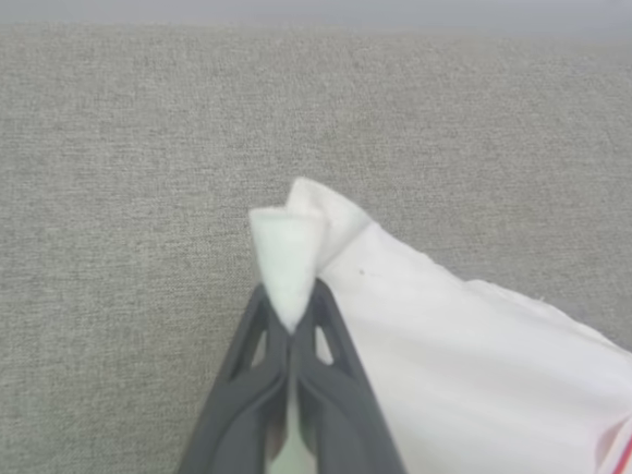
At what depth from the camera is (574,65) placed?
316mm

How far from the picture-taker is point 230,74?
263 mm

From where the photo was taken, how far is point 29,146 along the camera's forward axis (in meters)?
0.223

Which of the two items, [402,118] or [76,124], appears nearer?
[76,124]

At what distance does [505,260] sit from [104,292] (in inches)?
6.59

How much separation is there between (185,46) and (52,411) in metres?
0.180

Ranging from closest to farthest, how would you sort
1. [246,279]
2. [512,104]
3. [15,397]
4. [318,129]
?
[15,397], [246,279], [318,129], [512,104]

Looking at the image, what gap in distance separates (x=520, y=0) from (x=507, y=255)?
1.079ft

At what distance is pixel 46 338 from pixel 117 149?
0.085 m

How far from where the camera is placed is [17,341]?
0.186 meters

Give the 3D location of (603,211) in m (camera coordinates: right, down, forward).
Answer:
(0.141, -0.013, 0.260)

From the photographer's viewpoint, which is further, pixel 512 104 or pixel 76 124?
pixel 512 104

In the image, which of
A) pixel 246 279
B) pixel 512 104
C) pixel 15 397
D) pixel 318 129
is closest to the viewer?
pixel 15 397

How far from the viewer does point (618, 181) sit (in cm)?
27.2

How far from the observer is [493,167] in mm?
261

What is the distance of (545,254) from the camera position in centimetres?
24.2

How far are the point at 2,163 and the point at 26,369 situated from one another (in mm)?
88

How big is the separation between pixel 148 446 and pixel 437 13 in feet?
1.393

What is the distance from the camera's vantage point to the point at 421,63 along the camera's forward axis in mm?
292

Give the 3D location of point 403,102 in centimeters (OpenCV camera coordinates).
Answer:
(4.4, -6.8, 27.2)

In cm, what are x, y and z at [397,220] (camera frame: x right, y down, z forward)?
(3.5, -0.7, 23.5)

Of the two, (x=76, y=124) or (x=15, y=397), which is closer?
(x=15, y=397)

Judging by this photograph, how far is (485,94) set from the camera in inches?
11.29
